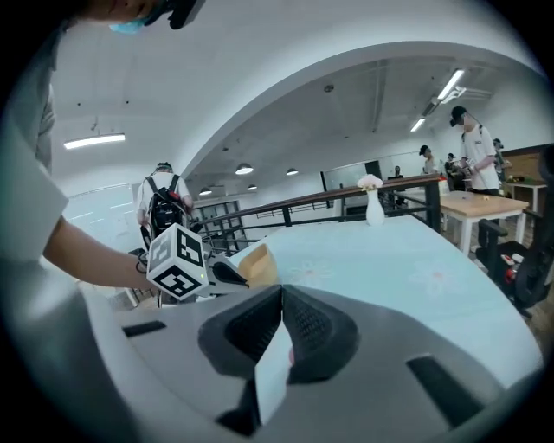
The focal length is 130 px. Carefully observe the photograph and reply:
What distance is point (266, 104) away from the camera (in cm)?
117.8

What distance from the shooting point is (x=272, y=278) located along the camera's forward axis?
0.312m

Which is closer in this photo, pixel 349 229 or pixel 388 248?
pixel 388 248

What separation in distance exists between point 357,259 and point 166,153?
4546mm

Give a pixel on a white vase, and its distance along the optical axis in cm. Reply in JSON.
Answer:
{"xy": [371, 208], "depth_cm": 65.2}

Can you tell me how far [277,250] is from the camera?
2.167 ft

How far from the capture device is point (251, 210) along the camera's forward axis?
1.523 metres

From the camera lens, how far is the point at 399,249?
1.203 ft

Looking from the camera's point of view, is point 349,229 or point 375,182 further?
point 349,229

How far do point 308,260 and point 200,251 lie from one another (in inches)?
15.35

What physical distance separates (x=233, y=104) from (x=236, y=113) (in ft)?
0.612

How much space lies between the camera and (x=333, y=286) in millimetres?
311

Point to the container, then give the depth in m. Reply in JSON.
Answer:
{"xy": [258, 264], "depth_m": 0.413}

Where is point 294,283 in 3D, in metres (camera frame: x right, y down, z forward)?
(0.039, 0.188, 0.368)

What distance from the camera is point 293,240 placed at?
77.3 cm

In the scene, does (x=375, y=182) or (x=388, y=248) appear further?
(x=375, y=182)

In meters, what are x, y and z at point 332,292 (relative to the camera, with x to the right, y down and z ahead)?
(0.128, 0.180, 0.293)

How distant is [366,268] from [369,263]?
0.104ft

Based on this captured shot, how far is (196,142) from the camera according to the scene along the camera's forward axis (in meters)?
1.830
